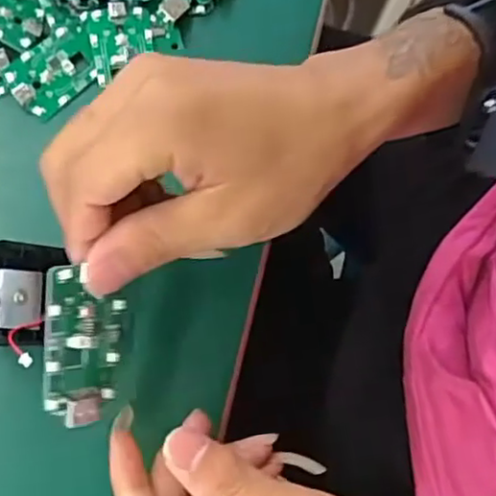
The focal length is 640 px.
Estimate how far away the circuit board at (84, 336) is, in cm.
24.9
